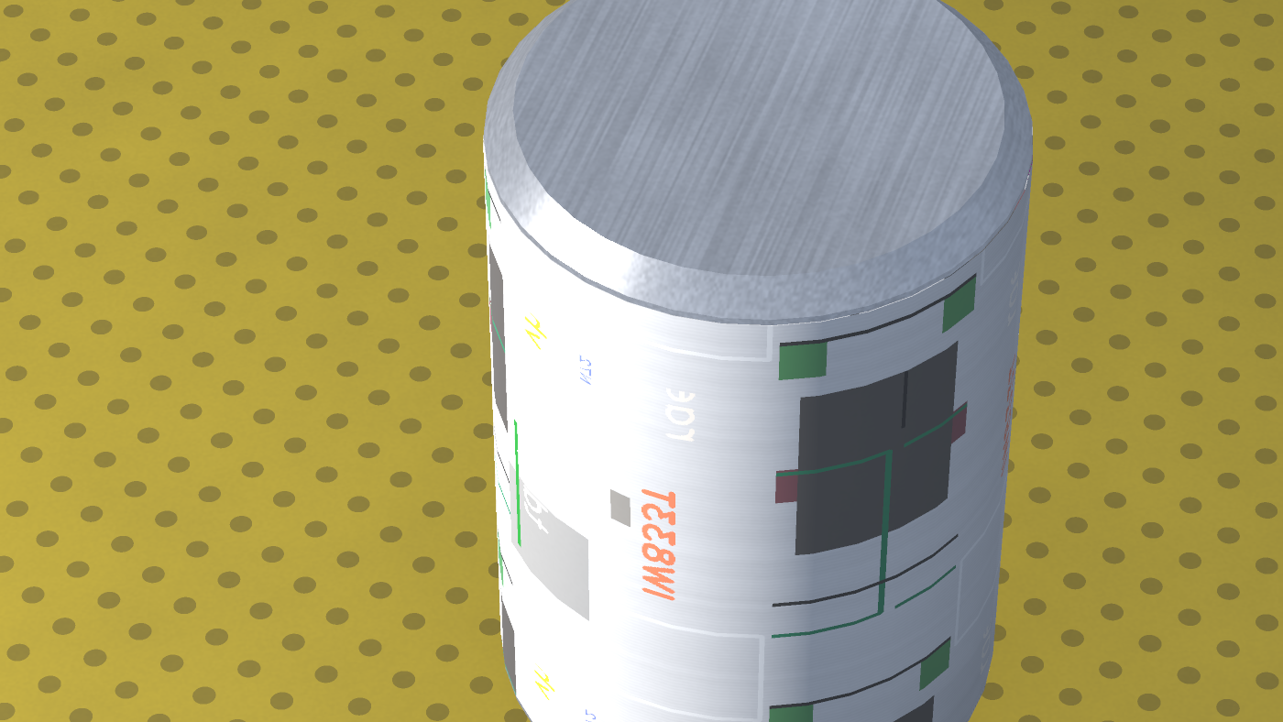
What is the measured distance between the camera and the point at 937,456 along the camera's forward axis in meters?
0.61

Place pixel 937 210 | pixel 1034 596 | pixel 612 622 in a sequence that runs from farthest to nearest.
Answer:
pixel 1034 596 > pixel 612 622 > pixel 937 210

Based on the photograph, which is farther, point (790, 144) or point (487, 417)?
point (487, 417)

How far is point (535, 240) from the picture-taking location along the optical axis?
59.2 cm

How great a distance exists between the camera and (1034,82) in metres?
0.77

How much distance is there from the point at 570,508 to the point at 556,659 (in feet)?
0.11

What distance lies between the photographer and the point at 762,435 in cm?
59.6

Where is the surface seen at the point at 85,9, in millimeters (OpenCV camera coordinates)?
(-97, -61, 787)

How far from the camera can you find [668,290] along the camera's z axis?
58.2cm

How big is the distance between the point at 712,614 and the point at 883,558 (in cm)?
2.5

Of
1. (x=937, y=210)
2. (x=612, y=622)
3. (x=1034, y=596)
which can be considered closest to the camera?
(x=937, y=210)

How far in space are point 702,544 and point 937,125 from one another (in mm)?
65

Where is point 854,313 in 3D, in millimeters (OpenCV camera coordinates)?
(28, -6, 583)

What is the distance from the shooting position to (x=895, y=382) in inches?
23.44

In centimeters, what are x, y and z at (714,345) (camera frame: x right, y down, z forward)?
(0.9, -0.2, 58.5)

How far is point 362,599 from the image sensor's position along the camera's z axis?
2.261 ft

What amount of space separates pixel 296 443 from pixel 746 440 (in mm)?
135

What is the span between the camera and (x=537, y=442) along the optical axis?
0.62 meters

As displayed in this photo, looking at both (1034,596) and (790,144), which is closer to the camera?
(790,144)

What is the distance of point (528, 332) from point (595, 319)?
18 millimetres

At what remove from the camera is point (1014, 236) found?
60.1cm

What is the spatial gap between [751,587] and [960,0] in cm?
20.0
